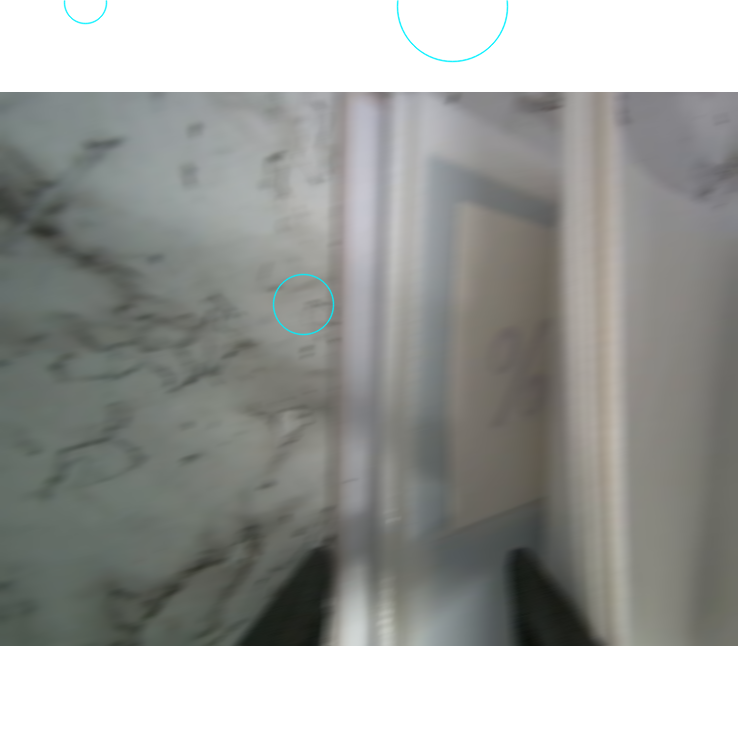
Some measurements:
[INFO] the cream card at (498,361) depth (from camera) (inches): 4
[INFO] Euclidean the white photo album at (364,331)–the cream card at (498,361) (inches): 2
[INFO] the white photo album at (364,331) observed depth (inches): 4
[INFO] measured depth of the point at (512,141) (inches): 4
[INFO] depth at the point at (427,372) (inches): 4
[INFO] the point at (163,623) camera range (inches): 3
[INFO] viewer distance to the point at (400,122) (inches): 4
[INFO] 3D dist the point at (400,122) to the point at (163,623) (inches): 5
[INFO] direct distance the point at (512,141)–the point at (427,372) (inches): 3
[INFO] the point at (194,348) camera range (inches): 3
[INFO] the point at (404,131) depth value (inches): 4
